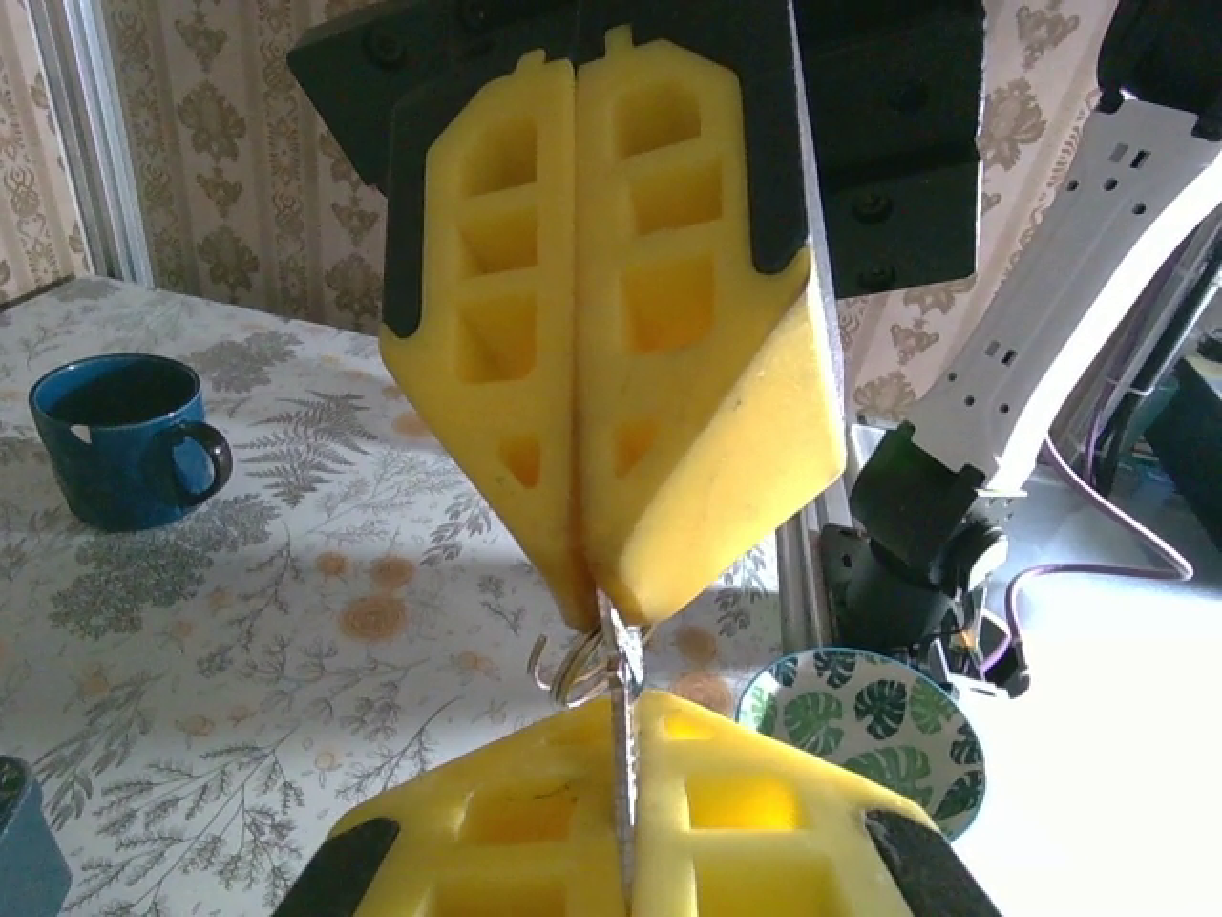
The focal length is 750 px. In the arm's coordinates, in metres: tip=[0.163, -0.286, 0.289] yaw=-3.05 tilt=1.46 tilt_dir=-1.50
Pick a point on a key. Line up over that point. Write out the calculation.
Key: at (621, 736)
Spot straight below the gripper: (631, 732)
Offset right in the image ≈ -0.003 m
Offset up in the image ≈ -0.013 m
Image right, in the arm's axes = (cos(yaw), sin(yaw)) = (cos(-3.05), sin(-3.05)) = (-0.996, -0.091)
Image up, in the arm's axes = (-sin(yaw), cos(yaw)) = (0.091, -0.996)
Move = offset right × image right + offset up × image up = -0.003 × (-0.996, -0.091) + (-0.013) × (0.091, -0.996) = (0.002, 0.013) m
New position = tip + move = (0.163, -0.286) + (0.002, 0.013) = (0.165, -0.273) m
Distance to move = √(0.002² + 0.013²) = 0.013 m
Lined up before the move (within 0.02 m)? 0.013 < 0.02, so yes
